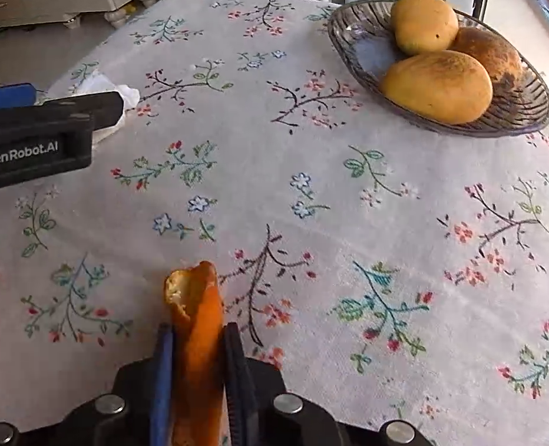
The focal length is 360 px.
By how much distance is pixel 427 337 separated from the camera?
0.397 feet

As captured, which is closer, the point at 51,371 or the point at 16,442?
the point at 16,442

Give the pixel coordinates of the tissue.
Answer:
[129,94]

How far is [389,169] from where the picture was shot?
6.41 inches

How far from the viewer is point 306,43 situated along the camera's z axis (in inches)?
8.63

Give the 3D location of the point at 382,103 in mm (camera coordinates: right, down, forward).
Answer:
(61, -65, 187)

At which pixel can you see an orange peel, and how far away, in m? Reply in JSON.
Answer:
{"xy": [197, 353], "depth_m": 0.100}

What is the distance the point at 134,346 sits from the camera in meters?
0.12

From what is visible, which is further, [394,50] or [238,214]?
[394,50]

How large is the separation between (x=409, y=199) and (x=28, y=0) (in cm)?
176.1

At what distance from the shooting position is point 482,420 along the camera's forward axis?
103mm

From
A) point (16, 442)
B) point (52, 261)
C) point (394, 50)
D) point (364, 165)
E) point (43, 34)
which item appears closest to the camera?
point (16, 442)

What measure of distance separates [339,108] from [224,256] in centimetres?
10.2

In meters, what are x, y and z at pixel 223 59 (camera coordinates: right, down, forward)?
(-0.028, -0.104, 0.213)

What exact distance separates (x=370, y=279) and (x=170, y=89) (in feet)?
0.51

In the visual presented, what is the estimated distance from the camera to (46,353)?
0.12 metres

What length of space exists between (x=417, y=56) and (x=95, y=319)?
20.4 centimetres

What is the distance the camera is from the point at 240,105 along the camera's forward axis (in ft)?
0.62

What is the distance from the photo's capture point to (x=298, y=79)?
0.20 metres
